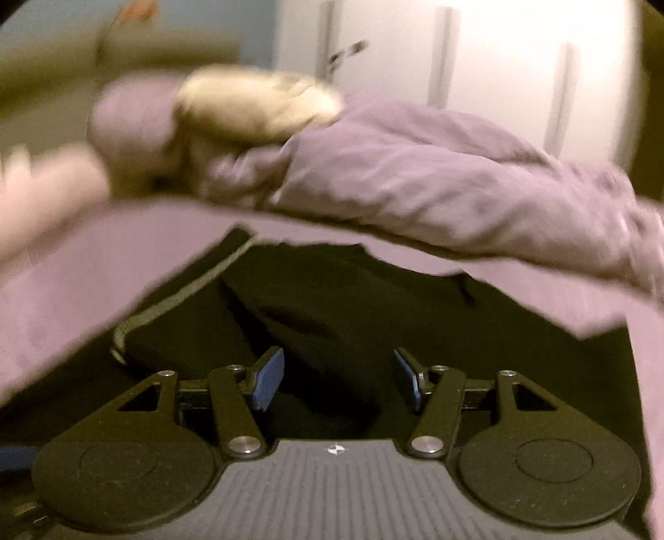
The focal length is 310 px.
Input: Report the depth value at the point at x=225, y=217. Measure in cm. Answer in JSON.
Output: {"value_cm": 49.7}
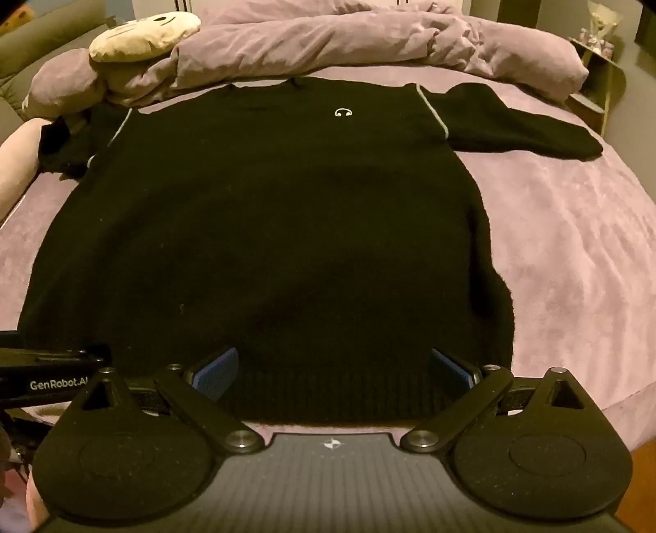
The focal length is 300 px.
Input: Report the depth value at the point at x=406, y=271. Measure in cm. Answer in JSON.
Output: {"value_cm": 26.4}
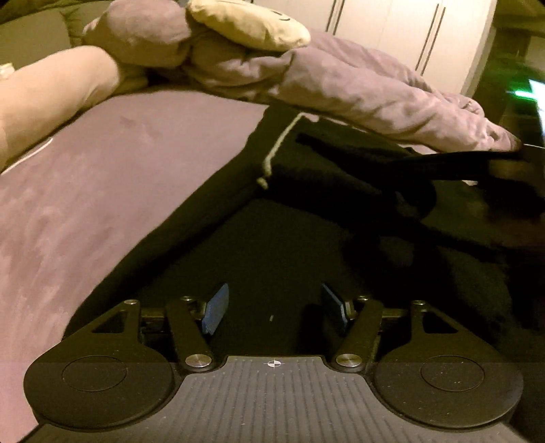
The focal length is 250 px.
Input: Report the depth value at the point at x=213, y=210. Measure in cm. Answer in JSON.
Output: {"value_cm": 21.8}
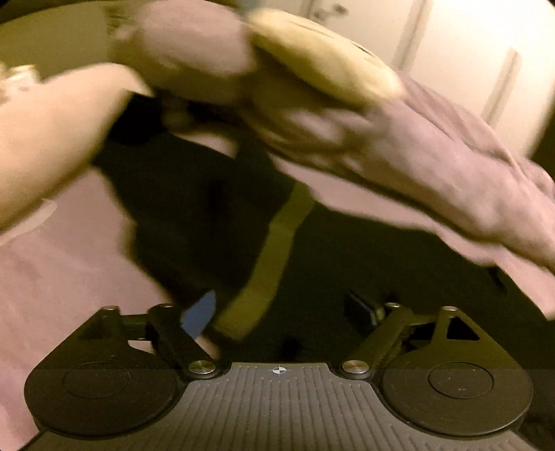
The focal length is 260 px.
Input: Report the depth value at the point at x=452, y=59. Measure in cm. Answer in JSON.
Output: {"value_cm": 124.7}
